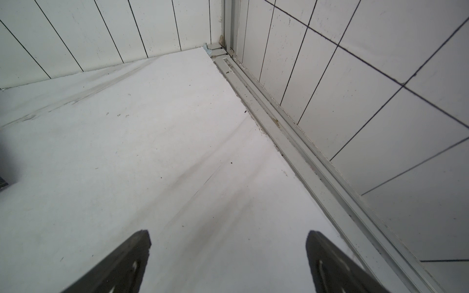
- Looking at the image, how far left or right of the fingertips is the aluminium rail at column 292, row 141? Reply in plain English.
- The lateral shift required before the jaws line up with the aluminium rail at column 292, row 141 is 0.101 metres right.
- Give the depth of the aluminium rail at column 292, row 141 relative to the camera. Reply in plain English.
- The estimated depth of the aluminium rail at column 292, row 141 from the camera is 0.266 metres.
